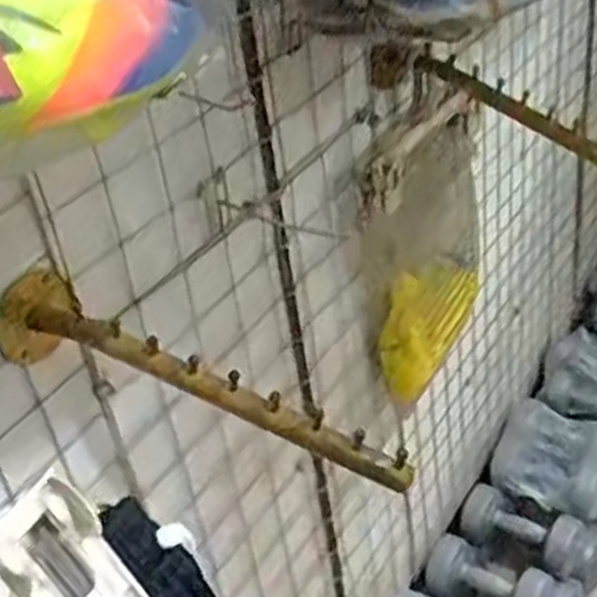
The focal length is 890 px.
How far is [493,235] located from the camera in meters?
1.36

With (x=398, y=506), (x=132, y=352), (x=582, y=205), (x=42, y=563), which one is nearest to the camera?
(x=42, y=563)

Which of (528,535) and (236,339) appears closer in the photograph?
(236,339)

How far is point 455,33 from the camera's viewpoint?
677 mm

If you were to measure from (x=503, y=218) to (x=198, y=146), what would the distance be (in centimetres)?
79.2

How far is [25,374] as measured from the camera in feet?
2.15

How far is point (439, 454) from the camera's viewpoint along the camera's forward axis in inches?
56.86

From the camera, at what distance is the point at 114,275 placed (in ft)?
2.30

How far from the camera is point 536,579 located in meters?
1.35

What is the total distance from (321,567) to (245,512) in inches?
9.71

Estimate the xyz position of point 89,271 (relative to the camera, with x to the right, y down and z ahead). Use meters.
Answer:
(-0.157, -0.020, 0.673)

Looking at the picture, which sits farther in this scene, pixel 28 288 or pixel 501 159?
pixel 501 159

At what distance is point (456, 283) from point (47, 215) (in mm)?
617

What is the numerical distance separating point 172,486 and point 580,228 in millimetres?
1128

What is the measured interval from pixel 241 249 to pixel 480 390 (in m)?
0.80

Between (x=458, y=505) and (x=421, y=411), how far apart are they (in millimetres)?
253

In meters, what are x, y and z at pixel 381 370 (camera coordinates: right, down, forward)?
(0.106, 0.092, 1.128)

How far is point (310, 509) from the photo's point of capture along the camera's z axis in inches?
42.31

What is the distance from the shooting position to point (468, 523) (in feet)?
4.88

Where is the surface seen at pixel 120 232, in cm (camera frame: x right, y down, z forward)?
(-13.7, -5.1, 69.0)

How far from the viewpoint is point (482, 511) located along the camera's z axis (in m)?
1.49

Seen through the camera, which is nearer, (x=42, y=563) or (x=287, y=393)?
(x=42, y=563)

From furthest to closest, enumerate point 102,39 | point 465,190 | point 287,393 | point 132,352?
point 465,190 > point 287,393 > point 132,352 > point 102,39
